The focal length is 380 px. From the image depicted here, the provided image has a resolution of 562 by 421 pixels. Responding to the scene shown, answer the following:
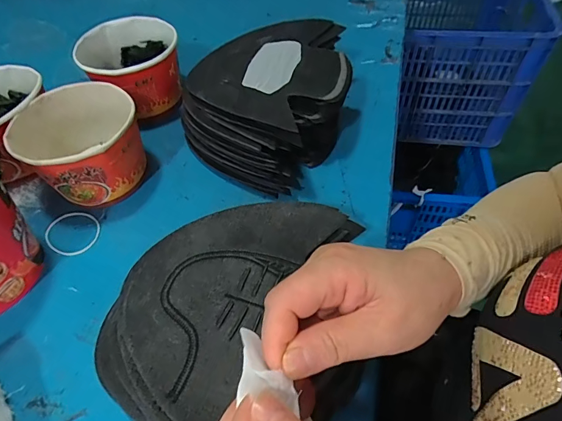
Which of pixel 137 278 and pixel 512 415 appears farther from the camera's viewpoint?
pixel 137 278

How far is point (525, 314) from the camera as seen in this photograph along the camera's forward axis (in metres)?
0.211

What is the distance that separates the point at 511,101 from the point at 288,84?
71.7 centimetres

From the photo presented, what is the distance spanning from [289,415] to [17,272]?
0.285m

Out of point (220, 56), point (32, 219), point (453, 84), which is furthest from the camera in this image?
point (453, 84)

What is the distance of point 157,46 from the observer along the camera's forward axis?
485 millimetres

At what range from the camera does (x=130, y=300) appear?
299 millimetres

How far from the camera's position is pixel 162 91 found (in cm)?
46.6

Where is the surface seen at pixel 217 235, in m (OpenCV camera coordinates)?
(-0.054, 0.021, 0.327)

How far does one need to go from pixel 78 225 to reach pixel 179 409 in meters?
0.242

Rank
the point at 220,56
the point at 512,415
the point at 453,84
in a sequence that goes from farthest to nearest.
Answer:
the point at 453,84 → the point at 220,56 → the point at 512,415

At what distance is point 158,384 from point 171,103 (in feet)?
1.144

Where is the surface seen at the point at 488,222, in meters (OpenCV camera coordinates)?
(0.149, 0.009, 0.274)

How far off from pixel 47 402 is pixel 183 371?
13.0 centimetres

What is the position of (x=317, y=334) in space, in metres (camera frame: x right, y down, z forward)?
(0.019, 0.063, 0.194)

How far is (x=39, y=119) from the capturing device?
406 mm

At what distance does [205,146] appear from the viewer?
0.418 meters

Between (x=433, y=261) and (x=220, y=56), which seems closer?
(x=433, y=261)

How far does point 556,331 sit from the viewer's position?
0.195 m

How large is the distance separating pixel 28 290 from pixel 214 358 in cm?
20.8

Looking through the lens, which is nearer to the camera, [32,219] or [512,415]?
[512,415]

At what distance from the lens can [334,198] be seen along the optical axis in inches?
16.02

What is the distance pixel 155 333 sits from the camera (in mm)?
278
